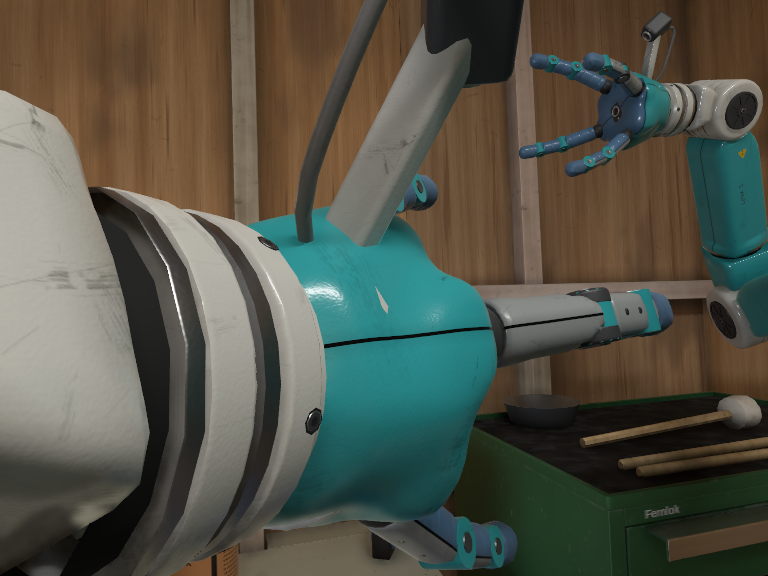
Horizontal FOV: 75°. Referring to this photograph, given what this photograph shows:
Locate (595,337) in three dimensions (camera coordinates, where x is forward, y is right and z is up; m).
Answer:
(0.135, 0.058, -0.013)

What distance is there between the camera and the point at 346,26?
1076 millimetres

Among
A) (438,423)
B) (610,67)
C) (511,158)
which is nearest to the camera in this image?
(438,423)

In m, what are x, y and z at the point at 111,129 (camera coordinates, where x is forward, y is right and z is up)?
(0.943, -0.518, 0.301)

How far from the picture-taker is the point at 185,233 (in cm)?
6.7

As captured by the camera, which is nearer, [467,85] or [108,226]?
[108,226]

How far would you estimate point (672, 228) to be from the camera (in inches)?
50.51

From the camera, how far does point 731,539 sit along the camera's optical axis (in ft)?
1.888

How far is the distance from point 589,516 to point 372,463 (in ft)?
2.053

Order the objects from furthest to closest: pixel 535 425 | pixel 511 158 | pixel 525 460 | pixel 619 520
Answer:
1. pixel 511 158
2. pixel 535 425
3. pixel 525 460
4. pixel 619 520

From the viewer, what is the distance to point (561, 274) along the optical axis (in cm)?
118.9

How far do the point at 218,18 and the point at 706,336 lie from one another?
1.380 meters

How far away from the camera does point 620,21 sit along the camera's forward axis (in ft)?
4.170

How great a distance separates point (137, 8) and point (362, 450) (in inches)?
45.33

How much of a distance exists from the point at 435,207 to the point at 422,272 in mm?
1022

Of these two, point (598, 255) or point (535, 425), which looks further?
point (598, 255)

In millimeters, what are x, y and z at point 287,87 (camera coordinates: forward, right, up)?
(1036, -201, 418)

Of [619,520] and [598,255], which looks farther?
[598,255]

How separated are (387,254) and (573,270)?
118.4 cm

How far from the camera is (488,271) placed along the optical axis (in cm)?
113.8

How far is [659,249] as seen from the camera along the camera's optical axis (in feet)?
4.163

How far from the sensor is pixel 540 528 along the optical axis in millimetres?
709

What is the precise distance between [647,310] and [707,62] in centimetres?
146.0
